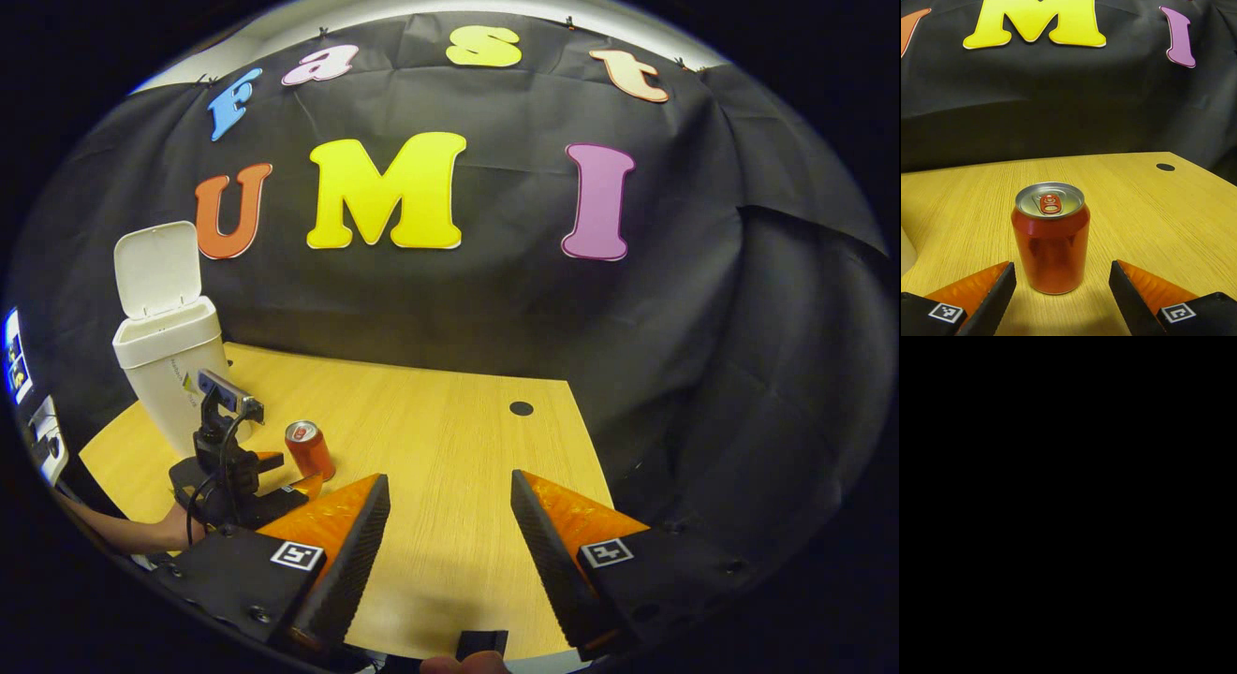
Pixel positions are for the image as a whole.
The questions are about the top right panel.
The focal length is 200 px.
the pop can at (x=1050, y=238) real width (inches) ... 2.1
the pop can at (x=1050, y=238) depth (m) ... 0.125
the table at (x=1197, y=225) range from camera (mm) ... 245
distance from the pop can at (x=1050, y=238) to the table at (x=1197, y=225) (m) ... 0.243
